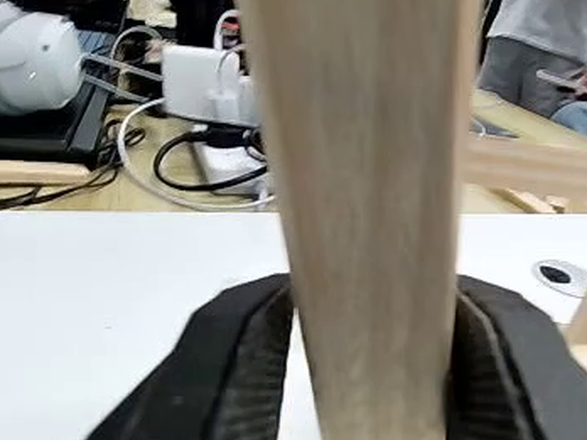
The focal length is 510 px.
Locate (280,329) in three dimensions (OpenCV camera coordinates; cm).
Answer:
(-0.2, 1.8, 8.4)

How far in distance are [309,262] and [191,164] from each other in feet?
1.702

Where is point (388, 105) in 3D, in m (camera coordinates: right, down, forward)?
(0.012, -0.014, 0.064)

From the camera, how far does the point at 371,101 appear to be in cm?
6.4

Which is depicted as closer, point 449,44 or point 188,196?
point 449,44

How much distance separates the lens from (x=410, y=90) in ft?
0.205

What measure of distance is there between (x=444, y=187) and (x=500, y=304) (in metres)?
0.023

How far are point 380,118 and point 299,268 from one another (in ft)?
0.080

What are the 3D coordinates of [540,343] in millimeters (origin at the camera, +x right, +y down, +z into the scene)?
(33, 16, 63)

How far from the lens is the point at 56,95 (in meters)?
0.534

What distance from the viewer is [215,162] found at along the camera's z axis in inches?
20.52

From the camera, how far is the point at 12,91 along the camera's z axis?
1.687 ft

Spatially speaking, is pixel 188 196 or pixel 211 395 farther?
pixel 188 196

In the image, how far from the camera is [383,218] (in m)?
0.068

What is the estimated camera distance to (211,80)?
1.792 feet

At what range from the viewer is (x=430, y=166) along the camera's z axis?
0.065 metres

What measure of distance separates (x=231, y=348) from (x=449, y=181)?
0.037 metres

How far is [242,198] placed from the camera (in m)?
0.501

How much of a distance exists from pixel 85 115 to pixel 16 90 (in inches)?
3.91

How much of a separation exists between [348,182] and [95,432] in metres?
0.043
